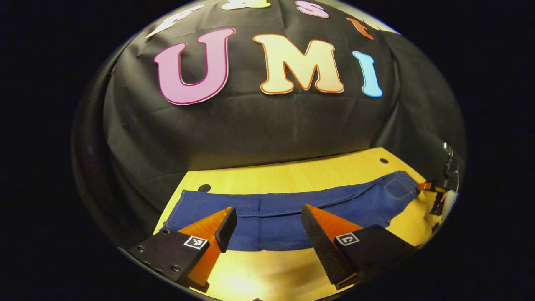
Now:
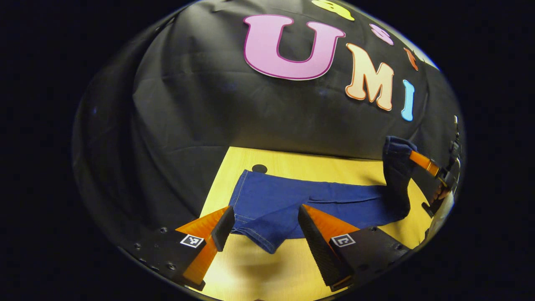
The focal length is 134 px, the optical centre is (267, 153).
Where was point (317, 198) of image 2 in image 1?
[241, 212]
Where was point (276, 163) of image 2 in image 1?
[222, 181]
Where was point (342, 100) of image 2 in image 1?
[261, 102]
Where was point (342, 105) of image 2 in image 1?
[264, 106]
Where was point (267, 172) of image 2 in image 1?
[210, 190]
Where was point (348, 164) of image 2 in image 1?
[307, 167]
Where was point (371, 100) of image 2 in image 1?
[305, 88]
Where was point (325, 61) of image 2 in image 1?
[221, 70]
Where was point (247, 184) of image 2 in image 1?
[188, 204]
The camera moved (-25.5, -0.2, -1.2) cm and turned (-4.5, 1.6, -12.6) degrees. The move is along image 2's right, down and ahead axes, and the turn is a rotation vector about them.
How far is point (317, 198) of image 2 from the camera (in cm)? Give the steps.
Match in image 1: (241, 212)
Lens distortion: too large to triangulate
Depth ≈ 35.2 cm
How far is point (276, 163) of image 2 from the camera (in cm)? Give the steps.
Match in image 1: (222, 181)
Lens distortion: too large to triangulate
Depth ≈ 51.7 cm
